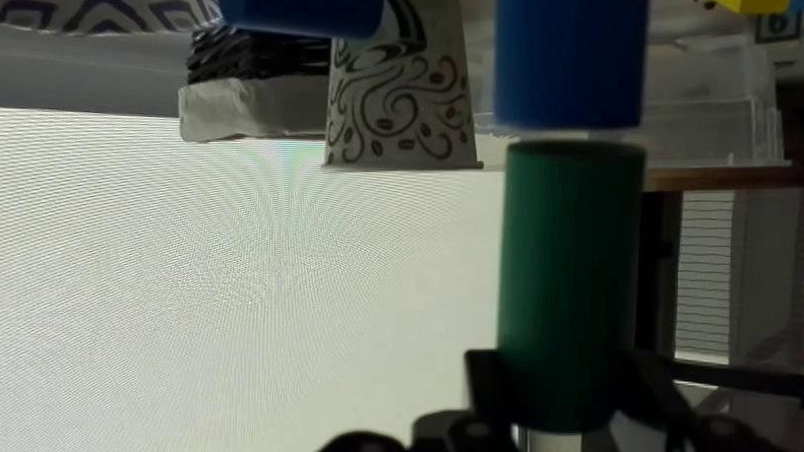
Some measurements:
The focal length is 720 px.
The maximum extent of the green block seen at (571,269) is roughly 6.0 cm.
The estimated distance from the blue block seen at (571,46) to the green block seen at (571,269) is 4.1 cm.
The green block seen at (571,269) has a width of 2.8 cm.
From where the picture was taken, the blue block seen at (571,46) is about 13.3 cm away.
